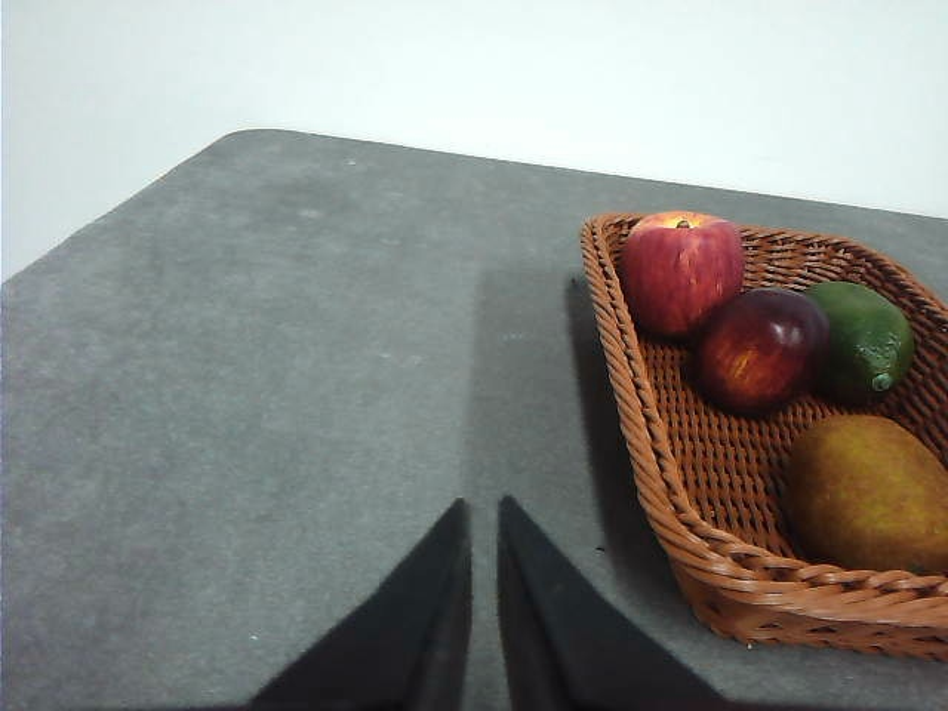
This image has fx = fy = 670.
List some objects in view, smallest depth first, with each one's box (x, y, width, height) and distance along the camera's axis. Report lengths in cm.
1. brown wicker basket: [581, 213, 367, 448], 30.5 cm
2. red apple: [693, 287, 137, 128], 31.9 cm
3. green avocado: [806, 281, 108, 125], 34.1 cm
4. red apple: [619, 210, 125, 128], 36.7 cm

